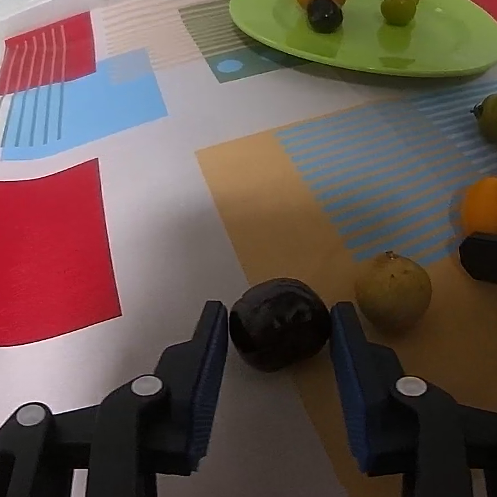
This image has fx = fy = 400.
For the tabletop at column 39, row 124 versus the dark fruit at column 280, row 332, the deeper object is the tabletop.
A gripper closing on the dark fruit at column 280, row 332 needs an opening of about 0.030 m.
